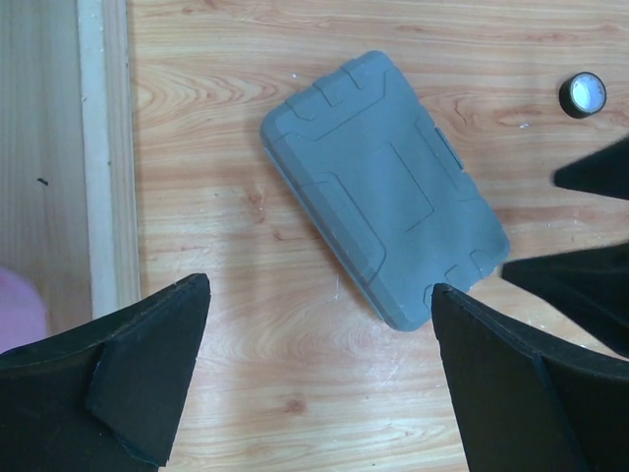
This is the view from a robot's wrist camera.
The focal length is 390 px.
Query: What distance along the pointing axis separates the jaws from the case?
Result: 13.5 cm
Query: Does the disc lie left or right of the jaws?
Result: Right
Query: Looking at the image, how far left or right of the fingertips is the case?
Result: Right: 4.5 cm
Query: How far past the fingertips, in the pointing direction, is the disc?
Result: 26.5 cm
